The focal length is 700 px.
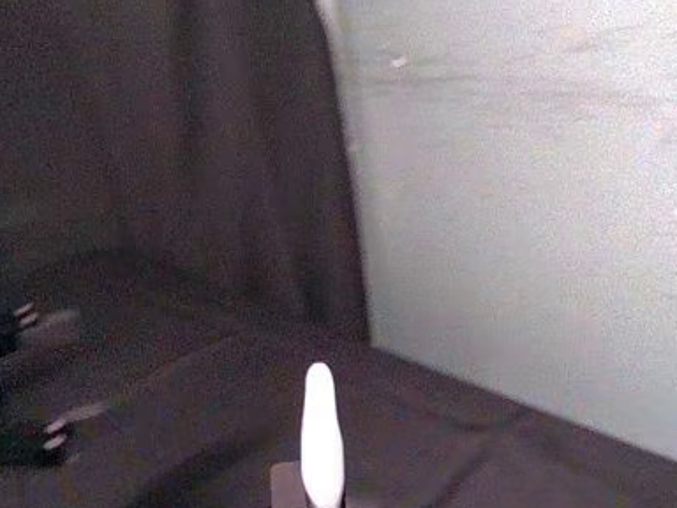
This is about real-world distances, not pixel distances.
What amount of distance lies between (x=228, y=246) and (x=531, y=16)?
1.544 ft

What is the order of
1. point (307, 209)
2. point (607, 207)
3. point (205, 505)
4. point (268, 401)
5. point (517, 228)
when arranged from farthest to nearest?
point (307, 209)
point (517, 228)
point (607, 207)
point (268, 401)
point (205, 505)

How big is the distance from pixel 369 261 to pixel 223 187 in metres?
0.23

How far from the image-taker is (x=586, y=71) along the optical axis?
2.260 feet

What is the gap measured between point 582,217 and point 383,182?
0.874 ft

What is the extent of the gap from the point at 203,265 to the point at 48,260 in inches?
7.91

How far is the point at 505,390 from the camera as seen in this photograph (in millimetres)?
910

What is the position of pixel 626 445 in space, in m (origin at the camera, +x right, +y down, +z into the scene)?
(0.176, 0.117, 0.448)

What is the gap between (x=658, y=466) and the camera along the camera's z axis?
428 mm

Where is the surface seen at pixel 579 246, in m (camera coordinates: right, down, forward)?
(0.255, -0.009, 0.766)

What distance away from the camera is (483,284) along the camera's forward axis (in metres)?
0.87

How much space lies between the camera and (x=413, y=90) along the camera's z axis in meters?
0.83

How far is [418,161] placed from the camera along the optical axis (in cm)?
86.9

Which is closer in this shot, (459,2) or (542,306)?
(459,2)

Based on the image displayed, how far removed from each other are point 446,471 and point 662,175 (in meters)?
0.39

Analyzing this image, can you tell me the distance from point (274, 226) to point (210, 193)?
10.0 cm

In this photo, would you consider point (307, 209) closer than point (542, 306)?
No

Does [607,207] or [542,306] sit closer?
[607,207]

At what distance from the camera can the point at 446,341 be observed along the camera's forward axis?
94.9 centimetres

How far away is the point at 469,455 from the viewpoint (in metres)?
0.45

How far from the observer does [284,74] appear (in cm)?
86.1

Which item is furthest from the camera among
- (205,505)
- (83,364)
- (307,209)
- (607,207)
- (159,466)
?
(307,209)

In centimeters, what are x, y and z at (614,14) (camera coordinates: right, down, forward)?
(25.3, -22.1, 65.2)
